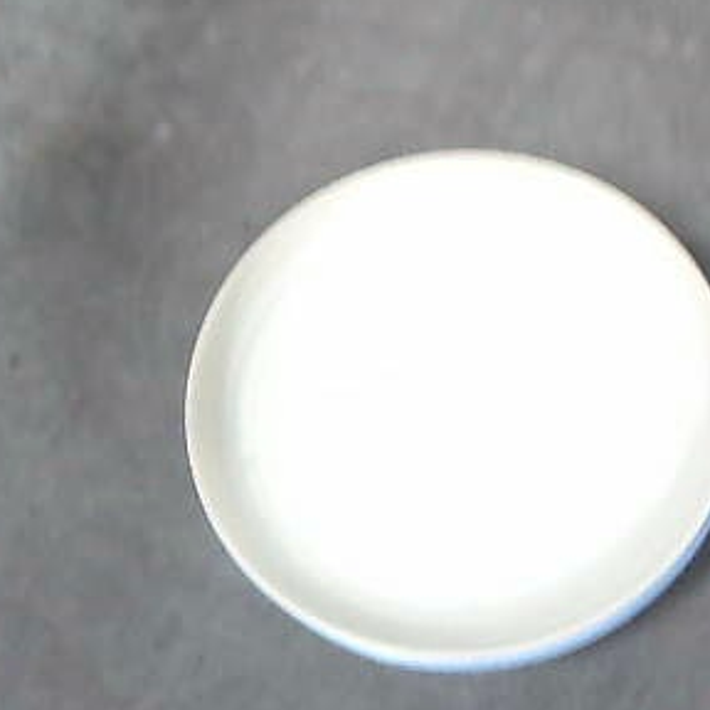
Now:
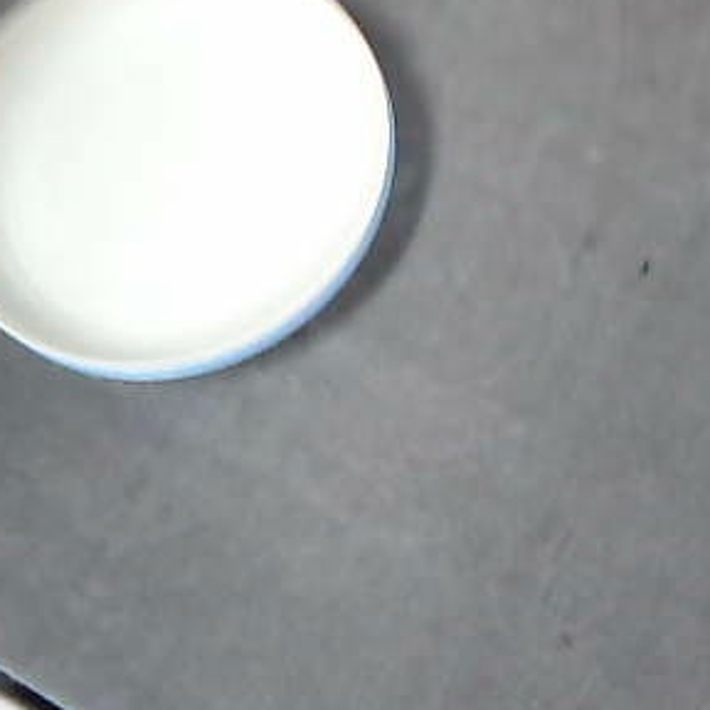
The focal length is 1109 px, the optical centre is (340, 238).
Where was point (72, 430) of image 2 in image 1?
[99, 579]
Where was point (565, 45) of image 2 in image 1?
[616, 165]
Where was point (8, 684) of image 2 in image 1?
out of view
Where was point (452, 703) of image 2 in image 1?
out of view
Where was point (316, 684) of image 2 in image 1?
out of view
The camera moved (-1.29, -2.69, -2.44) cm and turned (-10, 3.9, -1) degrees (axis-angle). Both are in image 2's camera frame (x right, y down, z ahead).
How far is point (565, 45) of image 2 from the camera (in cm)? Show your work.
In image 1: (616, 165)
Lens distortion: small
With the camera's turn undone = (616, 165) rotated by (10, -3.9, 1) degrees = (546, -27)
Disparity in y = -27 - 45 = -72 px
Pixels from centre = -27 - 238 = -265 px
Depth = (focal length × move down - pixels from centre × move ahead) / disparity = (1109 × (-2.69) - (-265) × (-2.44)) / (-72) = (-2983.21 - 646.6) / (-72) = -3629.81 / (-72) = 50.4 cm
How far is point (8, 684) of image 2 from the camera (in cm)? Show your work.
In image 1: out of view, so can't triangulate
Depth ≈ 43.6 cm
